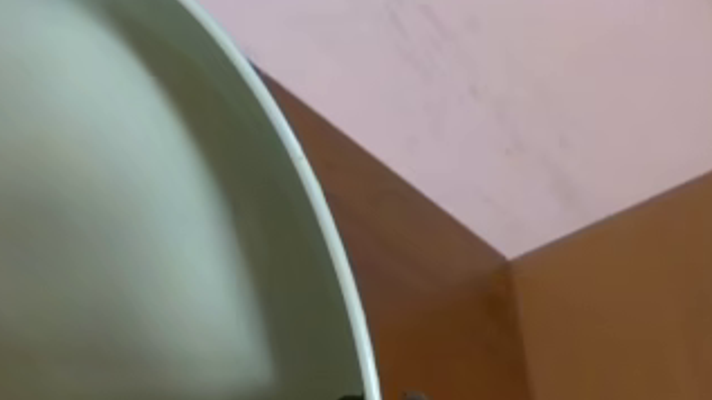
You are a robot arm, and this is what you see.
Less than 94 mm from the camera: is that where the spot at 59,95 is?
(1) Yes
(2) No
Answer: 2
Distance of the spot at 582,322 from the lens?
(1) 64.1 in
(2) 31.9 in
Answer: 2
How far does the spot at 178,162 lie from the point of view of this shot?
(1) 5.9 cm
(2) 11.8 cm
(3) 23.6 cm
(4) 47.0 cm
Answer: 2
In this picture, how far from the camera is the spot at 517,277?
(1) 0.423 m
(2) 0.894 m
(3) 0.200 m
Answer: 2
